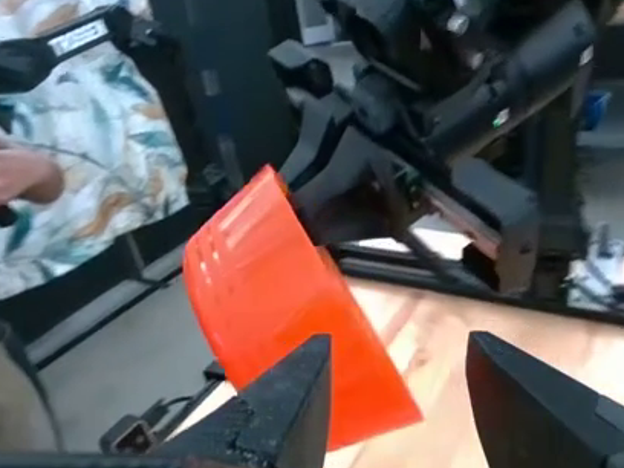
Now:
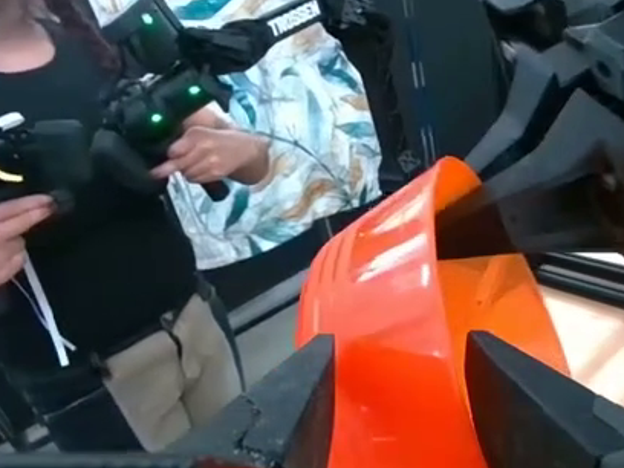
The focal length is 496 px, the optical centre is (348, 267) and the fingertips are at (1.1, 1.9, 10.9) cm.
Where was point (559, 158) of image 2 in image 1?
[342, 172]
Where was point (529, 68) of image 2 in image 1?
[313, 110]
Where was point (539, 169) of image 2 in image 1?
[330, 181]
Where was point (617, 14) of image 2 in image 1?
[365, 77]
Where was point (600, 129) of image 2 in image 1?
[365, 152]
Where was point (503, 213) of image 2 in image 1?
[309, 214]
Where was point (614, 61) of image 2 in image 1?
[368, 108]
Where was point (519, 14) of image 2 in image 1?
[298, 70]
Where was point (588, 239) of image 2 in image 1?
[367, 229]
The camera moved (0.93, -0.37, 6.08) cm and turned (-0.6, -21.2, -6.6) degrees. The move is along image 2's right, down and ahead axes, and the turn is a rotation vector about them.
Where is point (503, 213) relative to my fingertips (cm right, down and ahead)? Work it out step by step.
Match in image 1: (309, 214)
Lens distortion: too large to triangulate
Depth by eye ≈ 17.1 cm
Right of the camera = (x − centre x) × depth ÷ focal length = (503 − 348) × 17.1 ÷ 496 = 5.3 cm
Down from the camera = (y − centre y) × depth ÷ focal length = (213 − 267) × 17.1 ÷ 496 = -1.9 cm
From the fingertips = (right, down, depth) − fingertips = (5.3, -1.9, 17.1) − (1.1, 1.9, 10.9) = (4.2, -3.8, 6.2) cm
Would the fingertips close on that exact spot? no
